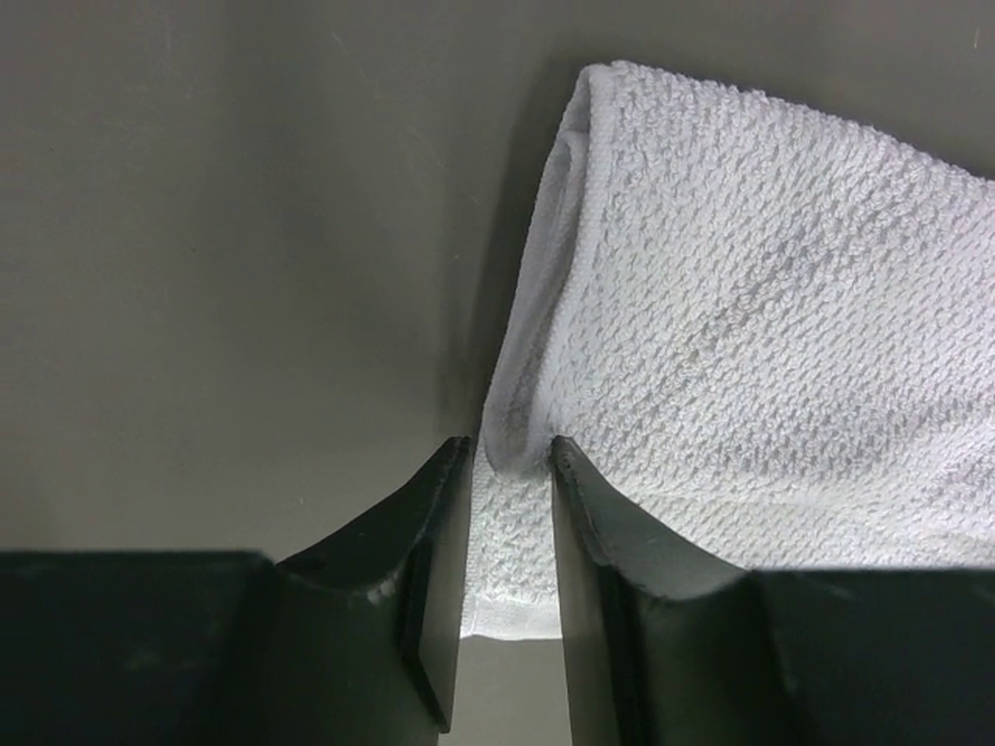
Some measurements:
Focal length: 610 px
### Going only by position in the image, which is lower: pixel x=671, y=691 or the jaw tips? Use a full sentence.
Pixel x=671, y=691 is lower in the image.

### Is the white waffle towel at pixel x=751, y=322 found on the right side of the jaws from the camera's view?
yes

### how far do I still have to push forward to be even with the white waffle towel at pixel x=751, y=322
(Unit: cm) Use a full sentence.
For the fingertips to be even with the white waffle towel at pixel x=751, y=322, the arm must advance 2.6 centimeters.

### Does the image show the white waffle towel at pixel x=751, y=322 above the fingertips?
Yes.

